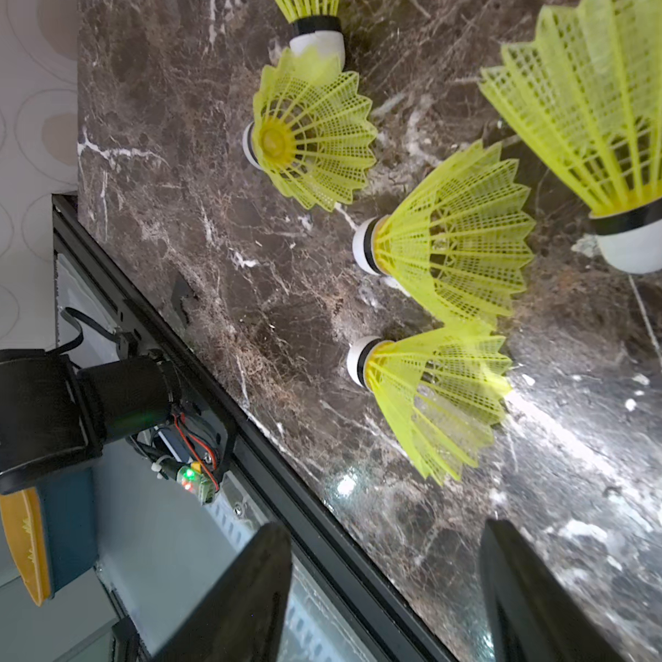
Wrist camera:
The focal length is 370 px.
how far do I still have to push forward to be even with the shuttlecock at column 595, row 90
That'd be 2.0 in.
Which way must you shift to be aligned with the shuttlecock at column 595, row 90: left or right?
Right, no doubt.
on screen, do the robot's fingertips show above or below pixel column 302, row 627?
The robot's fingertips appear above pixel column 302, row 627 in the image.
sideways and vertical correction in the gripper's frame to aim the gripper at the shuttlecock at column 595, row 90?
The gripper should go 2.1 in to the right and 3.8 in up.
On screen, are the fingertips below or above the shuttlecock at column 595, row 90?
The fingertips appear below the shuttlecock at column 595, row 90 in the picture.
